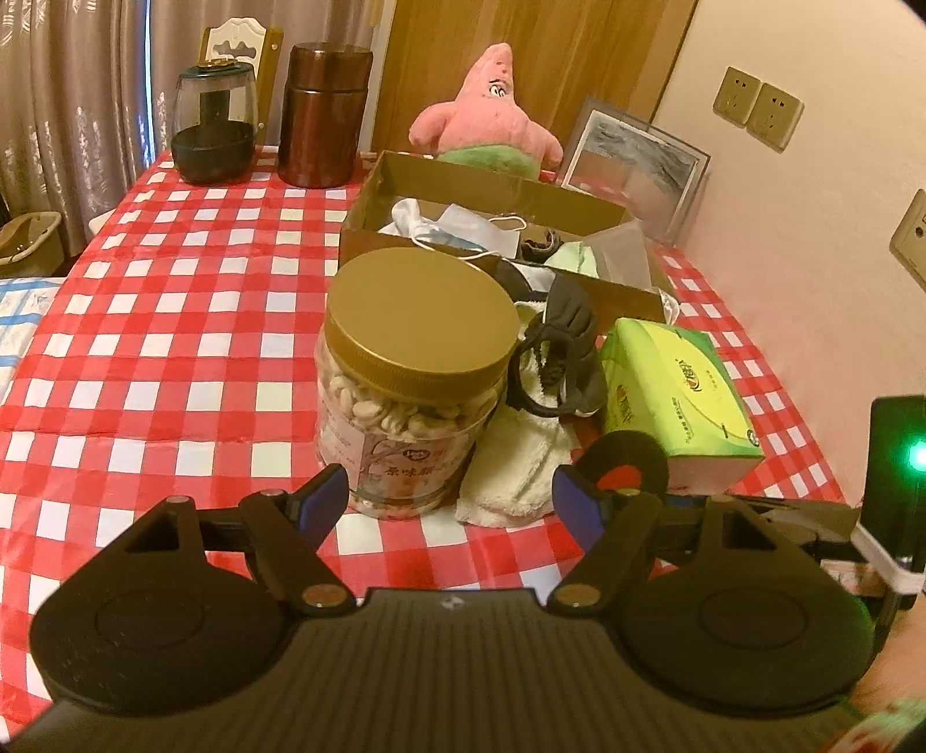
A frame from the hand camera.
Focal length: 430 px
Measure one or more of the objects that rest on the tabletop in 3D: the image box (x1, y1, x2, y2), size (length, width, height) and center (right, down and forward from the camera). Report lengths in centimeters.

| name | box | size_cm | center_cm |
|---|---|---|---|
| plastic jar of nuts | [315, 248, 519, 517] | [9.2, 8.7, 13.5] | [-3.5, 1.4, 24.2] |

